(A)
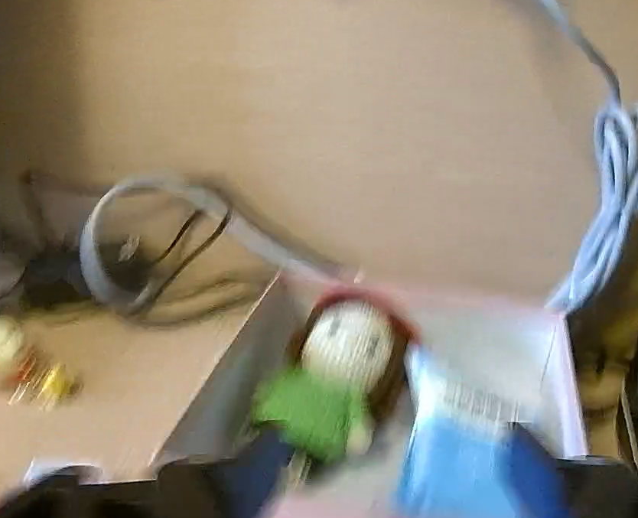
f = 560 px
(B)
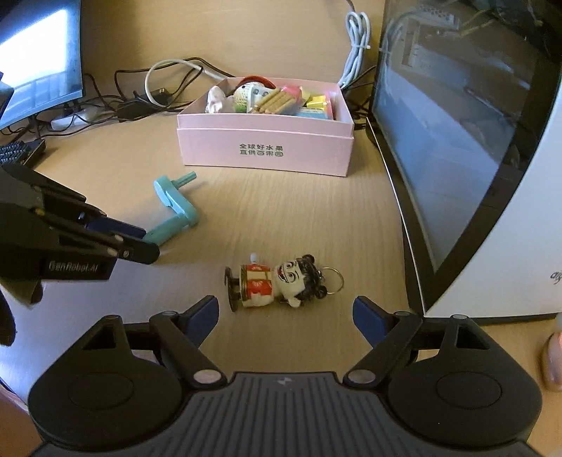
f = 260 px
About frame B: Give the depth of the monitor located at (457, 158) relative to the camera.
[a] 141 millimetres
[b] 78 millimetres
a

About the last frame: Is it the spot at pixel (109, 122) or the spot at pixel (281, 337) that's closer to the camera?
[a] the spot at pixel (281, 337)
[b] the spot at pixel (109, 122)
a

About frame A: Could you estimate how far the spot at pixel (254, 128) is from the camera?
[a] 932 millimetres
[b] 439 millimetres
b

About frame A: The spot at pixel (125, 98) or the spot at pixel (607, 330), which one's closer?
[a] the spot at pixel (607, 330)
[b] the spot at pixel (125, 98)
a

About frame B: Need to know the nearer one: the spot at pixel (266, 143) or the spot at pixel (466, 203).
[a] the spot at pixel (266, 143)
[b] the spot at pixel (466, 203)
b

